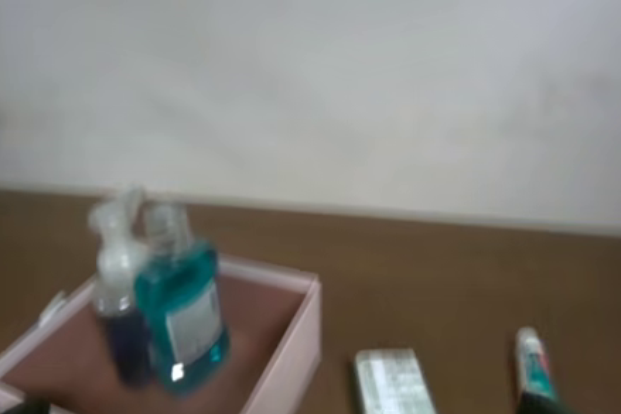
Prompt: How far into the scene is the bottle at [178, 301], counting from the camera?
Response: Roughly 36.1 centimeters from the viewpoint.

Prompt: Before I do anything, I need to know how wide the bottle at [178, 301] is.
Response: It's about 6.9 centimeters across.

